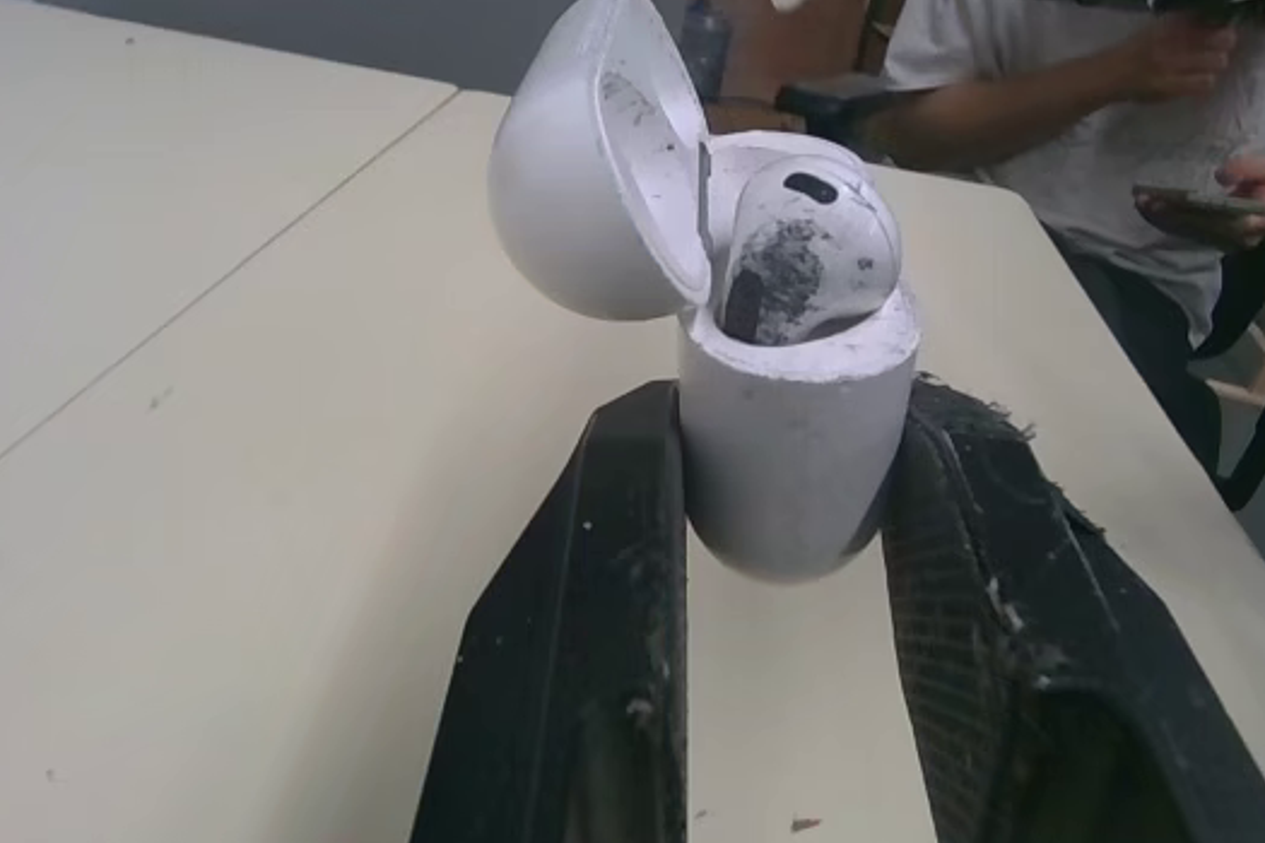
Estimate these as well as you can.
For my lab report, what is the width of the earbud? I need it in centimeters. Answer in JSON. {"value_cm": 1.4}
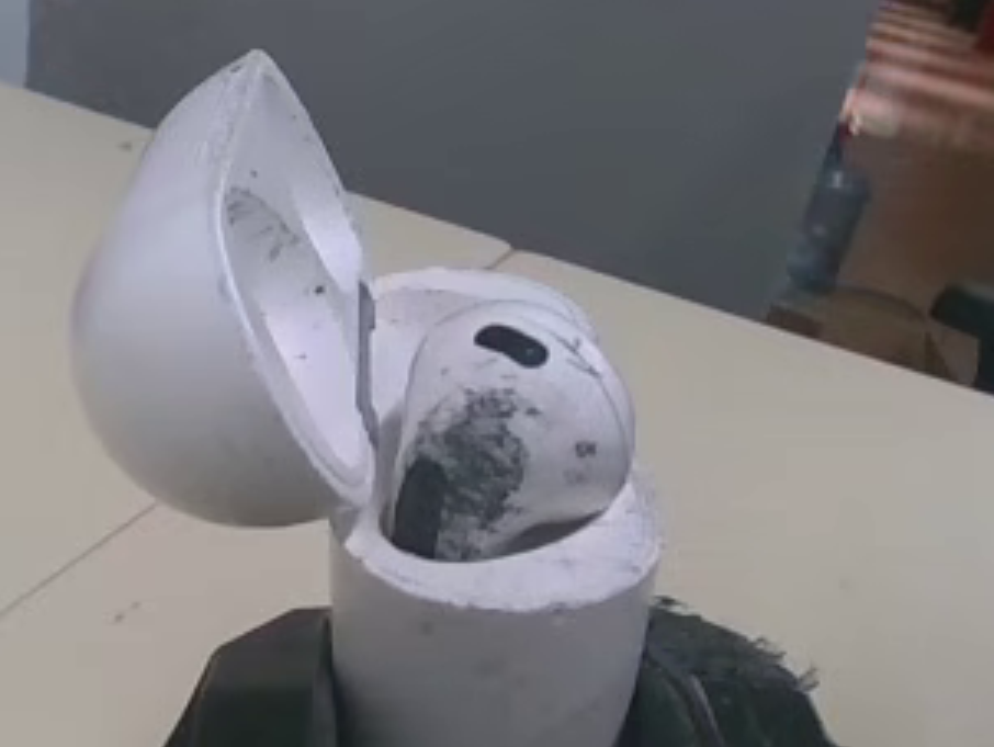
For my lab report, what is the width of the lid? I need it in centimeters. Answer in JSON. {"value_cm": 1.7}
